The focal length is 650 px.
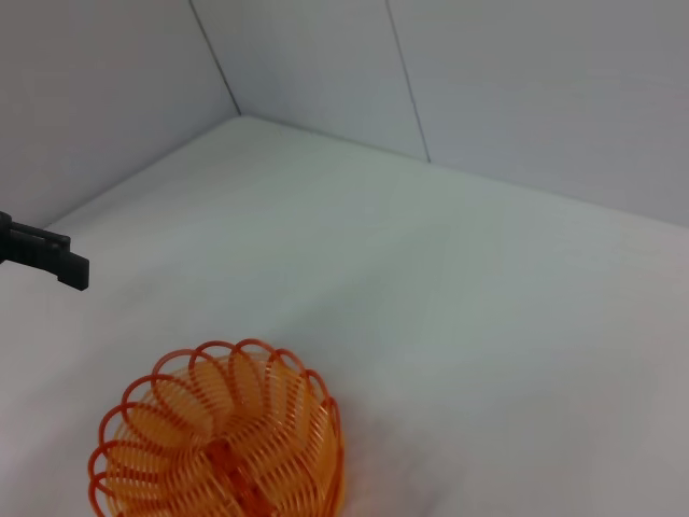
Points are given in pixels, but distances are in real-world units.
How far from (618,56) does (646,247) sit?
123 mm

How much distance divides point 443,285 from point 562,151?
131 mm

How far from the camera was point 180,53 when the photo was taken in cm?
85.3

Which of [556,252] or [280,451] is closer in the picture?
[280,451]

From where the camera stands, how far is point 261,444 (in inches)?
14.92

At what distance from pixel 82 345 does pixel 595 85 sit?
0.450m

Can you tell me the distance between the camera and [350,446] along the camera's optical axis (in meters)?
0.377

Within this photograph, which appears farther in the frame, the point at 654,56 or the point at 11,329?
the point at 11,329

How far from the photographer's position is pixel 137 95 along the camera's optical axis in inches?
32.84

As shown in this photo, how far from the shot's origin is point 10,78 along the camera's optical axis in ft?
2.434

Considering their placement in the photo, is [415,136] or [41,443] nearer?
[41,443]

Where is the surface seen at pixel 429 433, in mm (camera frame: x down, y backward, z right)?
(97, -366, 43)

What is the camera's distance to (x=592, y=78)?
418 mm

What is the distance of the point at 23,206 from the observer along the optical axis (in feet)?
2.585

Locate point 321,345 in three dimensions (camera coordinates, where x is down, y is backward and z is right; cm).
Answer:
(6.0, -45.7, -2.1)

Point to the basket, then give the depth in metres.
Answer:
(221, 443), 0.388 metres

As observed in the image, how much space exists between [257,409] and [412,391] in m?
0.096

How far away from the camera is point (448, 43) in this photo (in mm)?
502
